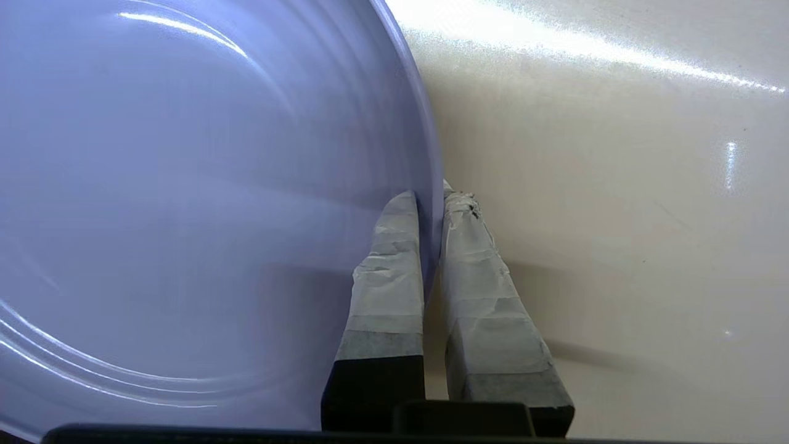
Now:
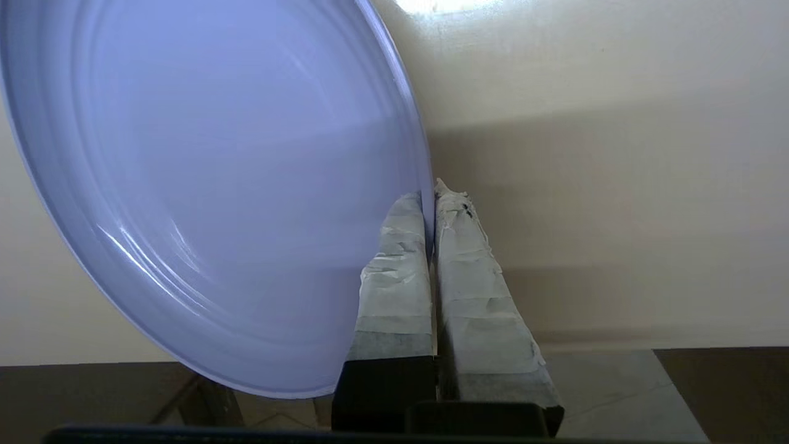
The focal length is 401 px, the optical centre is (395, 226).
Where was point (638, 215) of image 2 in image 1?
[604, 422]
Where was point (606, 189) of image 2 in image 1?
[586, 390]
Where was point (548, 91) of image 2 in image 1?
[574, 283]
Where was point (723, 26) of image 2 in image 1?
[754, 286]
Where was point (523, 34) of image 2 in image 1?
[574, 219]
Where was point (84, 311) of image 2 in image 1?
out of view
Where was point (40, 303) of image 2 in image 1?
out of view
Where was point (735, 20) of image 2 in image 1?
[765, 285]
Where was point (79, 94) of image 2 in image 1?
out of view
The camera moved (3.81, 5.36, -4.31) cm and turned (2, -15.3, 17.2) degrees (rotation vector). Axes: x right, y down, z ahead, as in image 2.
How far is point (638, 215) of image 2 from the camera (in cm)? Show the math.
Same point in image 1: (604, 422)
Lens distortion: small
With the camera's turn undone = (604, 422) rotated by (-2, 15.3, -17.2) degrees = (841, 381)
Parallax in x = 841 - 638 = 203 px
Pixels from centre = 841 - 395 = 446 px
Depth = (focal length × move right - pixels from centre × move ahead) / parallax = (401 × 3.81 - 446 × (-4.31)) / 203 = (1527.81 - (-1922.26)) / 203 = 3450.07 / 203 = 17.0 cm
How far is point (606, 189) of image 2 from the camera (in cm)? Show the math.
Same point in image 1: (586, 390)
Lens distortion: small
With the camera's turn undone = (586, 390) rotated by (-2, 15.3, -17.2) degrees = (800, 346)
Parallax in x = 800 - 606 = 194 px
Pixels from centre = 800 - 395 = 405 px
Depth = (focal length × move right - pixels from centre × move ahead) / parallax = (401 × 3.81 - 405 × (-4.31)) / 194 = (1527.81 - (-1745.55)) / 194 = 3273.36 / 194 = 16.9 cm
